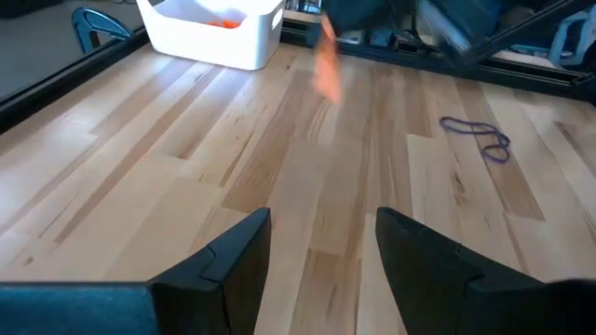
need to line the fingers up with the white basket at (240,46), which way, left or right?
Left
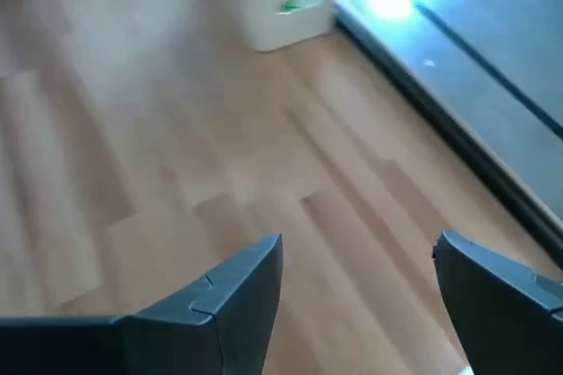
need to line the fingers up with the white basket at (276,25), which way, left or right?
Left
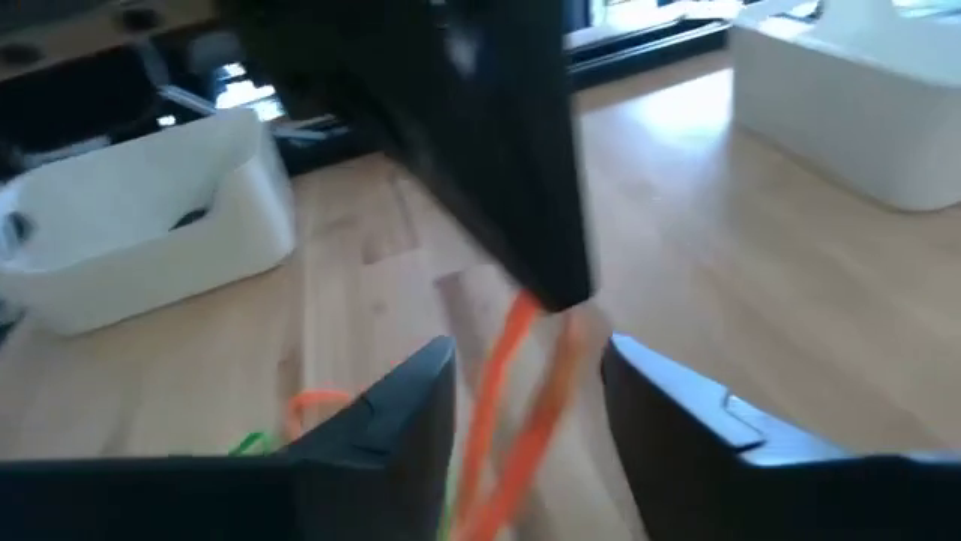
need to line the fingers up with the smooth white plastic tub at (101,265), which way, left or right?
Left
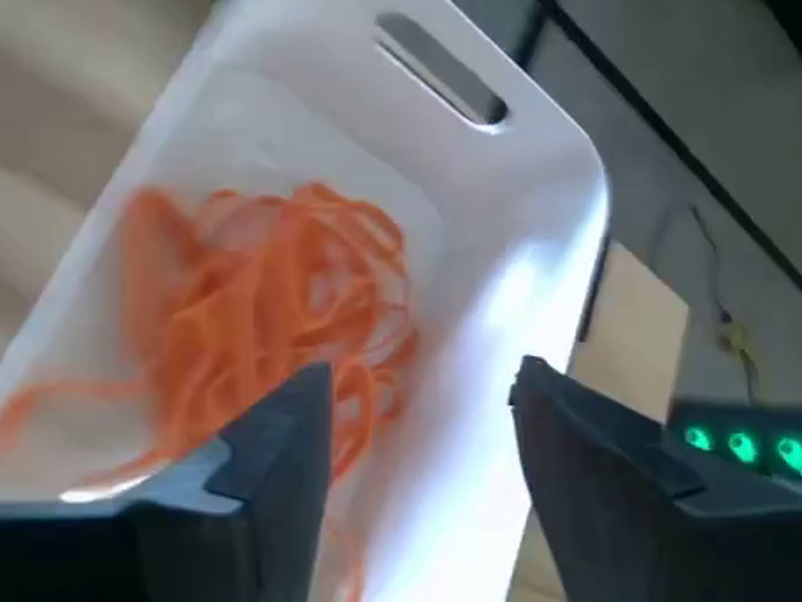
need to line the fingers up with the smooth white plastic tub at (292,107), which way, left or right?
Left
